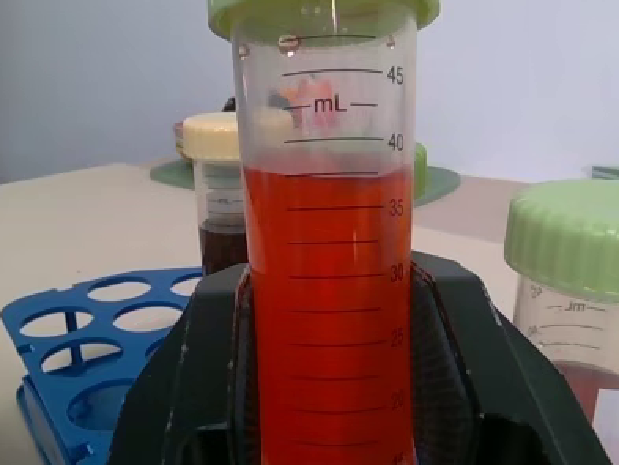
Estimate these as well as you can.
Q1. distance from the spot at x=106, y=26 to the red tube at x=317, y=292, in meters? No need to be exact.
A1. 0.98 m.

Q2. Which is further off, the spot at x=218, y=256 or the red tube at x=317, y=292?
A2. The spot at x=218, y=256.

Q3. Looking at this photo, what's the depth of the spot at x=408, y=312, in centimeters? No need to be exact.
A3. 10 cm.

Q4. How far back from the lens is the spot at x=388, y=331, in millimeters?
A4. 93 mm.

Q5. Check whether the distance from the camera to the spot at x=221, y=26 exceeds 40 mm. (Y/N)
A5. Y.

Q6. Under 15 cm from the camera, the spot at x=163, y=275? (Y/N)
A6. N.

